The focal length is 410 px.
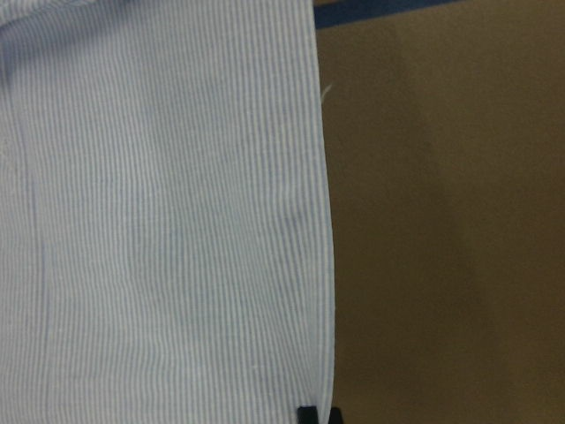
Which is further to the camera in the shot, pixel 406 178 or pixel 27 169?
pixel 27 169

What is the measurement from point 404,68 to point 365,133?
32 mm

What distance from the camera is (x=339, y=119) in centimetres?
18.5

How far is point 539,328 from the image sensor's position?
0.572 feet

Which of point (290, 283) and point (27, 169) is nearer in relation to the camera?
point (290, 283)

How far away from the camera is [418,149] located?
0.179 meters

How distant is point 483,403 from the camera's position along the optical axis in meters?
0.182

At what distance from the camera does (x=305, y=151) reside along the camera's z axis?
0.187 m

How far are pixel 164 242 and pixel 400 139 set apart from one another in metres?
0.121

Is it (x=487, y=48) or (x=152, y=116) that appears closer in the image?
(x=487, y=48)

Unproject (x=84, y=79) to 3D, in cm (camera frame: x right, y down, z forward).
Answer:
(-10.0, -6.6, 20.5)

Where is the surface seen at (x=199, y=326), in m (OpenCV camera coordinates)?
(-0.041, 0.056, 0.198)

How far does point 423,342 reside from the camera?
0.186 m

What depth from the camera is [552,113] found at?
6.54 inches

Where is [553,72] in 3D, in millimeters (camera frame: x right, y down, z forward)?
(109, -56, 165)

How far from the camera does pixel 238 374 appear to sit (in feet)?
0.639

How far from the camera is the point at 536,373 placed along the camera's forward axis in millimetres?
176

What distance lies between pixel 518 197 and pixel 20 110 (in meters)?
0.244

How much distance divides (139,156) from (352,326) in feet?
0.432

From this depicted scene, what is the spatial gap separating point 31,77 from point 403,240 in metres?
0.203
